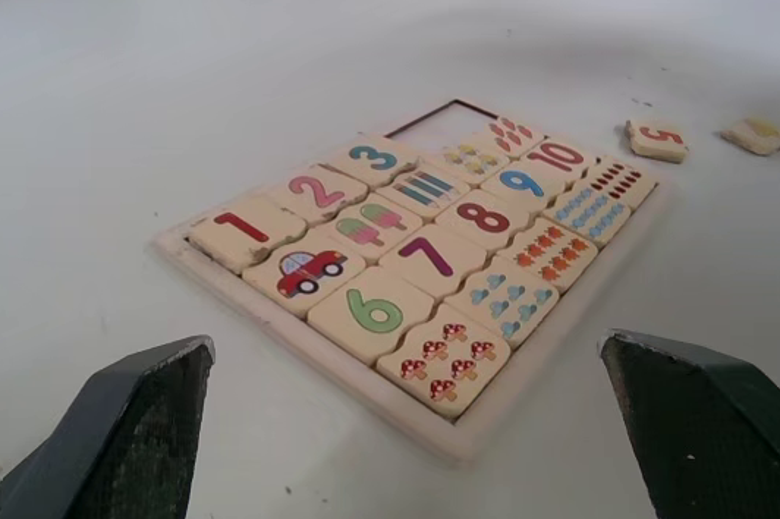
Turn the photo upside down with a half-turn. Is the yellow tile @ x=311, y=267 then to the left or right of the number tile @ x=447, y=359? Return JSON.
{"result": "right"}
Shove the yellow tile @ x=311, y=267 toward the number tile @ x=447, y=359: does it go right or left in this picture? Return JSON.
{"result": "right"}
Pulling a blind down over this picture from the top, which disappears first: the yellow tile @ x=311, y=267 or the number tile @ x=447, y=359? Return JSON.
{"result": "the yellow tile"}
